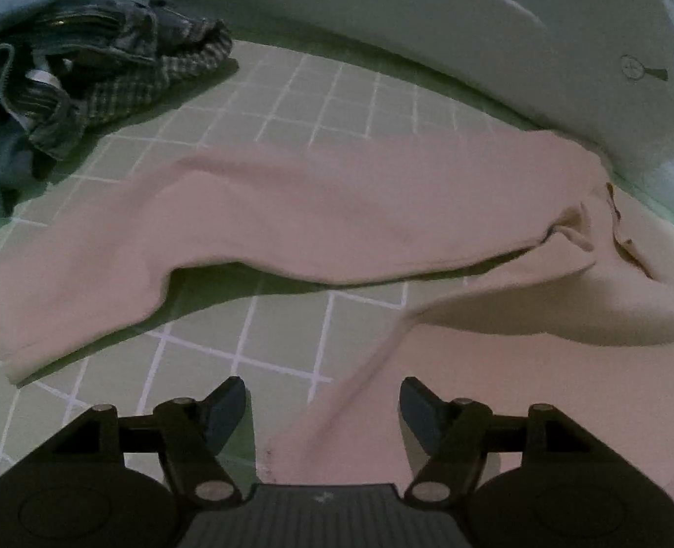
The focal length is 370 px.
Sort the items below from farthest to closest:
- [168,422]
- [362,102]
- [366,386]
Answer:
[362,102]
[366,386]
[168,422]

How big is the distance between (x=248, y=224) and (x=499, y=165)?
0.727 ft

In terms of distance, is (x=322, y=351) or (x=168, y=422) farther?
(x=322, y=351)

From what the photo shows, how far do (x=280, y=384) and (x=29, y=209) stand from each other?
22.3cm

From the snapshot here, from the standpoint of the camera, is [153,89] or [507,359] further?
[153,89]

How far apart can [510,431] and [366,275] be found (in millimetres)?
131

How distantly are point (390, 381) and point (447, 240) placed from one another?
0.103 meters

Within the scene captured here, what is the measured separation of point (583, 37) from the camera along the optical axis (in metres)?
0.215

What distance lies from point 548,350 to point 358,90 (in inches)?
10.78

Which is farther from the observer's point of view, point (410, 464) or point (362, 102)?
point (362, 102)

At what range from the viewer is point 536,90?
0.975 ft

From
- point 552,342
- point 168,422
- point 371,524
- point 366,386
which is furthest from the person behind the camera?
point 552,342

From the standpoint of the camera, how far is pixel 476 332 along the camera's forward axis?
0.643ft

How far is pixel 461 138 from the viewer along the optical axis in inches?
11.73

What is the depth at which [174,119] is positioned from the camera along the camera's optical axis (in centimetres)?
25.7

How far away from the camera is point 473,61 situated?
0.992ft

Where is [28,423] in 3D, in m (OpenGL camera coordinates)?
(-0.160, -0.075, -0.125)

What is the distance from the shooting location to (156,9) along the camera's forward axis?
0.232m

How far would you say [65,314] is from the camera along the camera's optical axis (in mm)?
160

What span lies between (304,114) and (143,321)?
0.674 ft

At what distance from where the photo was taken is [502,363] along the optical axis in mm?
188

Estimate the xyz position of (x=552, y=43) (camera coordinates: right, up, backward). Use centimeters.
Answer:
(19.8, 21.4, -23.9)

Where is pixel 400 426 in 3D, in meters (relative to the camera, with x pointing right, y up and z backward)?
(0.031, -0.073, -0.162)
